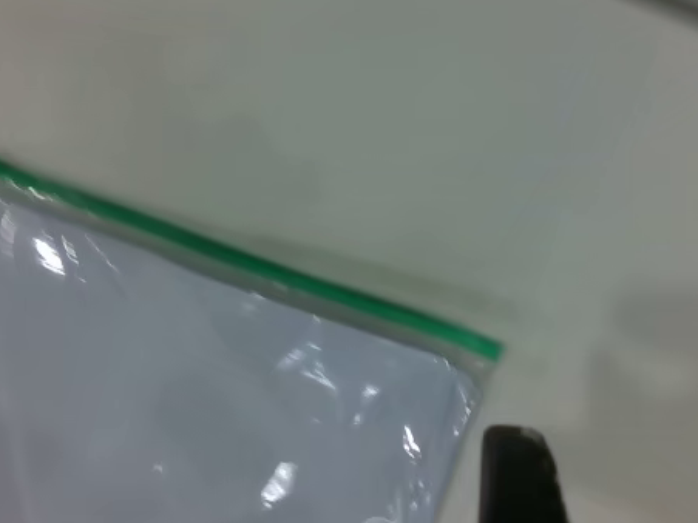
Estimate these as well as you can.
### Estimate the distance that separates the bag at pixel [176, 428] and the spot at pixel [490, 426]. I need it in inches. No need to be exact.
Around 7 in.

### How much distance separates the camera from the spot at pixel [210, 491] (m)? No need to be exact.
The camera is 0.50 m from the spot at pixel [210, 491].

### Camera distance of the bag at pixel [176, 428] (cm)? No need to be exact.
51 cm, roughly.

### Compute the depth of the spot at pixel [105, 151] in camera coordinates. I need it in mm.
It's 524 mm away.

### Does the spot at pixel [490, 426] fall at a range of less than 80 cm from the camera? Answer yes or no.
Yes.

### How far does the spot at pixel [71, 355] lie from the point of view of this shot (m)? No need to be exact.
Maybe 0.52 m.

